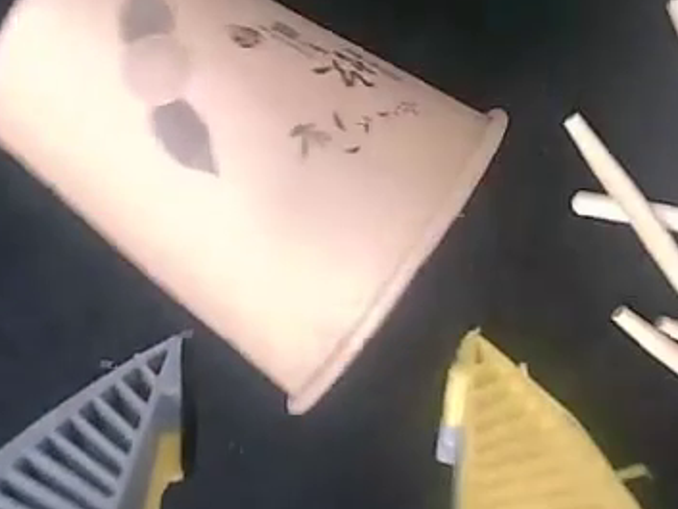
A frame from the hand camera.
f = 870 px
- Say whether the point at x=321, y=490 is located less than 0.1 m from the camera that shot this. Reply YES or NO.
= NO
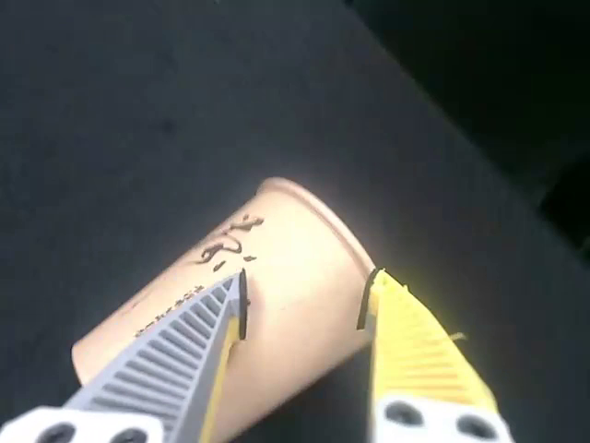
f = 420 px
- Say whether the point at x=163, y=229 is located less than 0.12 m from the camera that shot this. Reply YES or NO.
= NO
